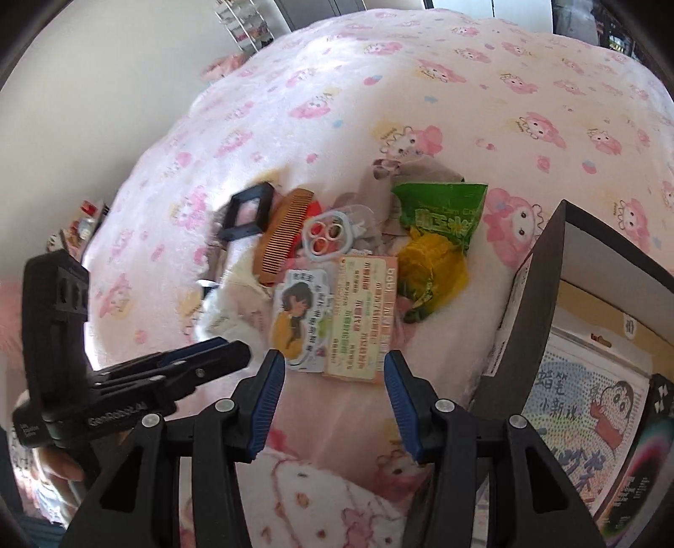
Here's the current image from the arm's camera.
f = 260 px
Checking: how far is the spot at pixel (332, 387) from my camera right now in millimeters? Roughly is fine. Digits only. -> 220
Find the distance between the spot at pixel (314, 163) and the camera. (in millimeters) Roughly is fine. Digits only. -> 321
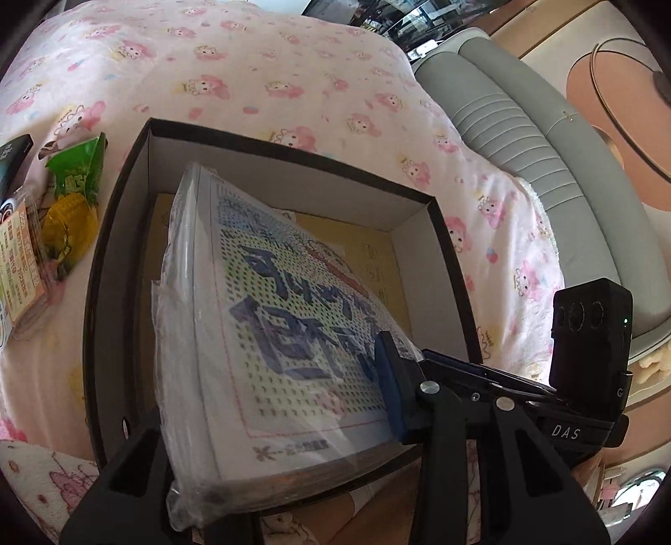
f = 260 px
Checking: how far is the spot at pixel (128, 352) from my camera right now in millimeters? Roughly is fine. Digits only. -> 126
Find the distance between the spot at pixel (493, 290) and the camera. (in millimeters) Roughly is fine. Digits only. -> 378
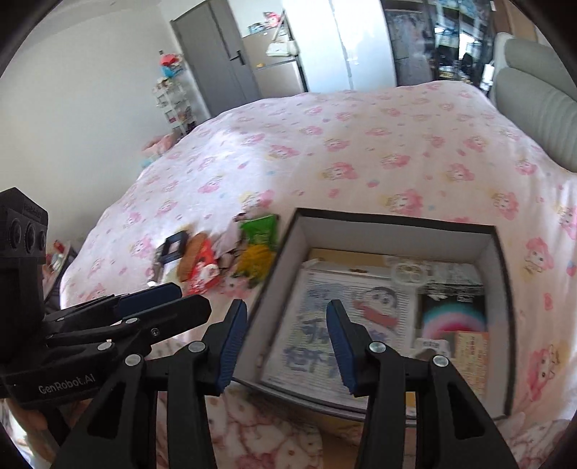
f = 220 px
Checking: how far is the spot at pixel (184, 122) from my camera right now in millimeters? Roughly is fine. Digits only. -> 2118
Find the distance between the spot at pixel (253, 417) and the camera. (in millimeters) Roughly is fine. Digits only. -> 177
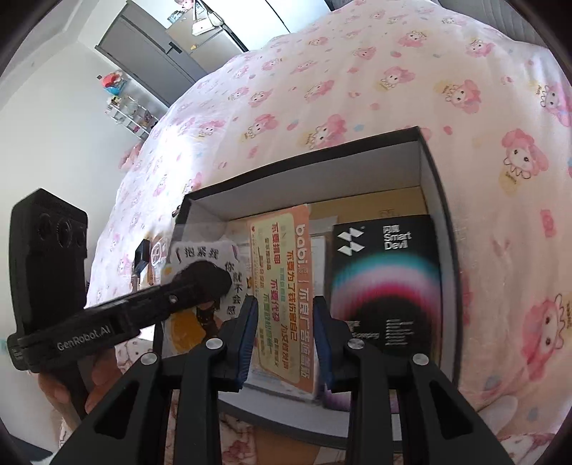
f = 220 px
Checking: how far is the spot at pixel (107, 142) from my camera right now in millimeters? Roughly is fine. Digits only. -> 1654
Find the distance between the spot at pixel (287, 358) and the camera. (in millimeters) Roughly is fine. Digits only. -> 122
